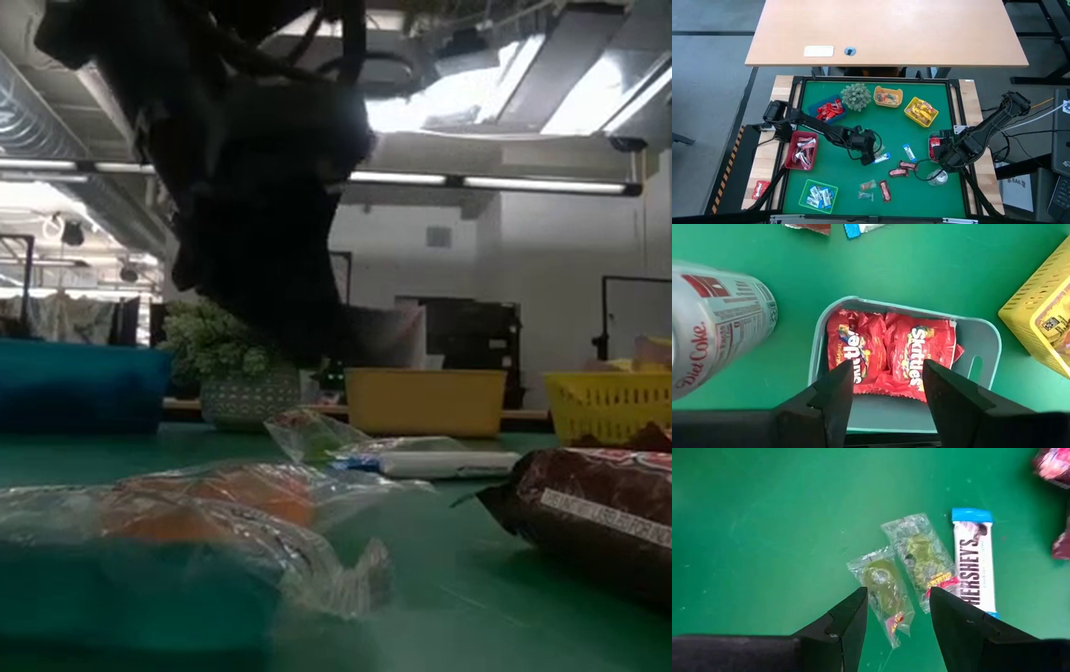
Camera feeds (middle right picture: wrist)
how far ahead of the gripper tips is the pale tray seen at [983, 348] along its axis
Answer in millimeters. 73 millimeters
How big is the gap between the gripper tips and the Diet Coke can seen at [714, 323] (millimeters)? 84 millimeters
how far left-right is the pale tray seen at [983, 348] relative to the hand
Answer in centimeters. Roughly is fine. Right by 9 centimeters
